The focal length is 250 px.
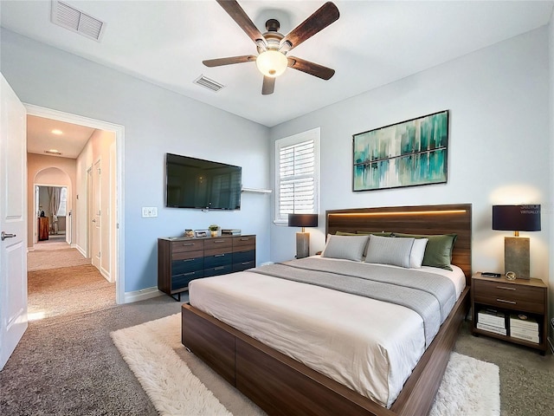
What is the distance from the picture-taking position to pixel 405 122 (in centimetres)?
330

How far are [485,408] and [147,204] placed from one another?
3.79m

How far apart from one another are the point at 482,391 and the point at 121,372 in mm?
2446

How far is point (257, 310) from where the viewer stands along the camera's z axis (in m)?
1.57

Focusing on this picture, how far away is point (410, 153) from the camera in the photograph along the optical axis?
10.7 ft

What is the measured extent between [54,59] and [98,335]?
293 centimetres

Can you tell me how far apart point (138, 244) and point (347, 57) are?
3.47 meters

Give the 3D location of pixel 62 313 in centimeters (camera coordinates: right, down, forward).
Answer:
(-242, 119, 288)

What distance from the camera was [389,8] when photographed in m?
2.19

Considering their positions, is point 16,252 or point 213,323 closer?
point 213,323

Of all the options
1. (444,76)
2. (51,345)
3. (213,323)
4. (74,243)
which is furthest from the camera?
(74,243)

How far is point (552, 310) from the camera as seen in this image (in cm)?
229

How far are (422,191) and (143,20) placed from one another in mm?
3514

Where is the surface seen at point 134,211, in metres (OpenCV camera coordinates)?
(-1.87, 0.05, 3.35)

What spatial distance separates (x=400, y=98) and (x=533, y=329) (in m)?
2.81

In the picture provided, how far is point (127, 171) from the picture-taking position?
3.29m

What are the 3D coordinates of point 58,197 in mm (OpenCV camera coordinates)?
(-9977, -494, 11617)

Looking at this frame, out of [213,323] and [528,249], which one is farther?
[528,249]

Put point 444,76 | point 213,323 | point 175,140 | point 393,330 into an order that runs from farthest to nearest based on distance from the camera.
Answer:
1. point 175,140
2. point 444,76
3. point 213,323
4. point 393,330

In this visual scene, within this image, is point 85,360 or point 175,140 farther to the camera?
point 175,140

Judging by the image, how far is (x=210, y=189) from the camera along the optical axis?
4.16 metres

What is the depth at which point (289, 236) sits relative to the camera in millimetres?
4820

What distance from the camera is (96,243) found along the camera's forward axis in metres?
5.33
